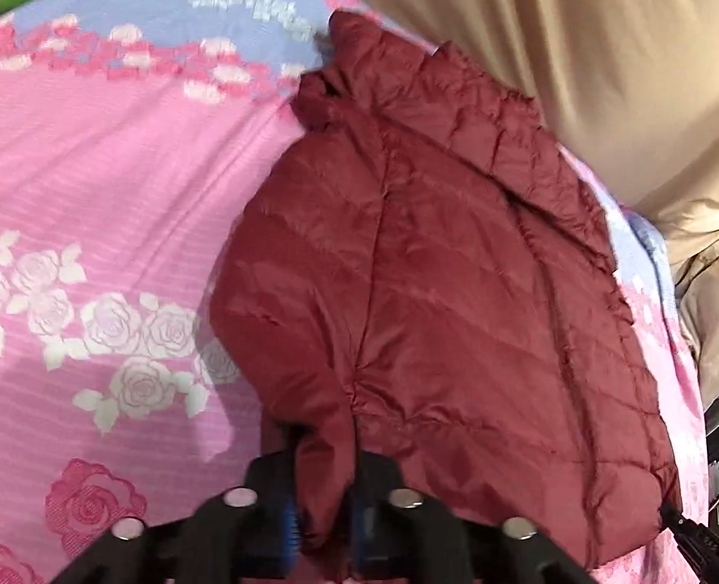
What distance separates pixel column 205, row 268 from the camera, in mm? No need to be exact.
168 mm
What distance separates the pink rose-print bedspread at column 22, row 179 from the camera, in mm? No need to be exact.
133 mm
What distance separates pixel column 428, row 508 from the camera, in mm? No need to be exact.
71 mm
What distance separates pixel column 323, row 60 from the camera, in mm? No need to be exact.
381 mm
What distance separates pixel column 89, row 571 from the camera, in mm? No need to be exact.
40 mm
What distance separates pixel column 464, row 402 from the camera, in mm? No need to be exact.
176 mm
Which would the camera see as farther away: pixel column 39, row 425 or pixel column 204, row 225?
pixel column 204, row 225
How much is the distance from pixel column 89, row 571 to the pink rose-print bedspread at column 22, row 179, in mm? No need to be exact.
200 mm
